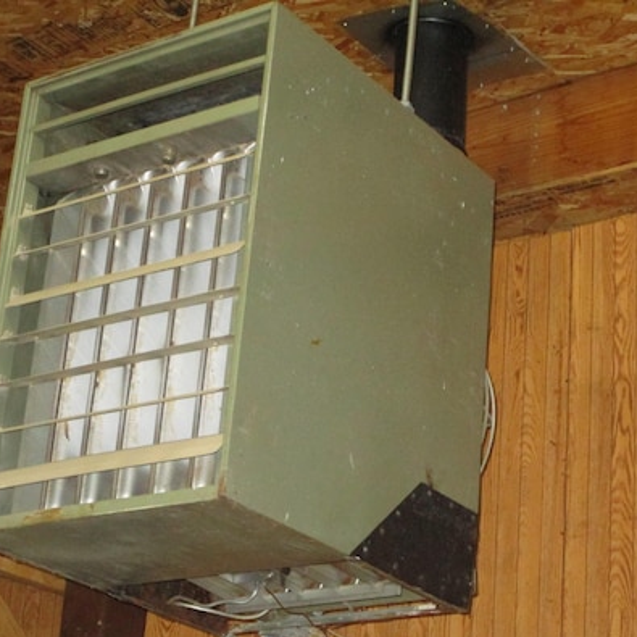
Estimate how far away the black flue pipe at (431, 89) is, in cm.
280.3
